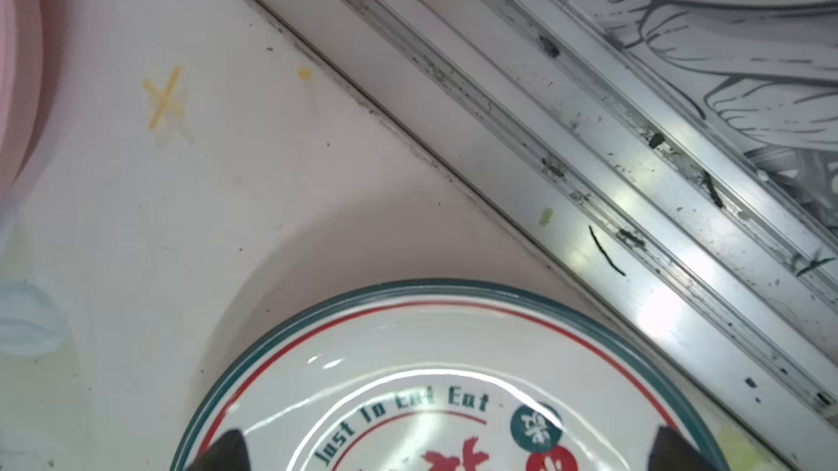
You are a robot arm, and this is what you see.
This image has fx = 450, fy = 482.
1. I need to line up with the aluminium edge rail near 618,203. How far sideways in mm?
68 millimetres to the right
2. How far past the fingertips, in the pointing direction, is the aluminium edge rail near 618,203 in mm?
Approximately 91 millimetres
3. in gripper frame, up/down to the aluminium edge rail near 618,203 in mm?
8 millimetres up
